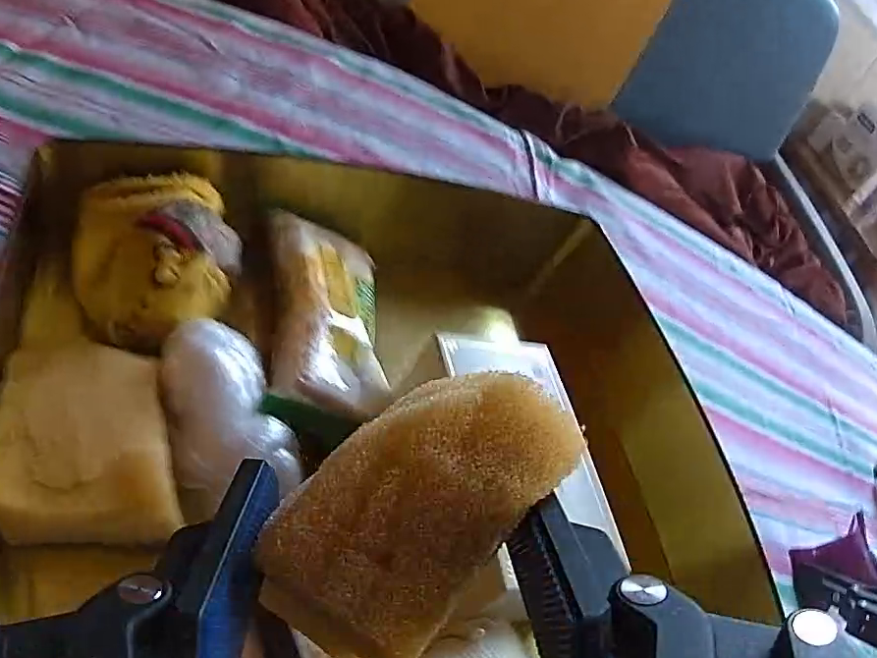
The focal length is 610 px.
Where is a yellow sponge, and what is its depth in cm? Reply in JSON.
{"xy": [371, 551], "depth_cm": 8.9}
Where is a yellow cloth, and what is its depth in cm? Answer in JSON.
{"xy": [137, 285], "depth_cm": 18.6}
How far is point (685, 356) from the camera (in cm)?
36.9
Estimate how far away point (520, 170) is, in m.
0.419
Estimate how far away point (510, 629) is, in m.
0.160
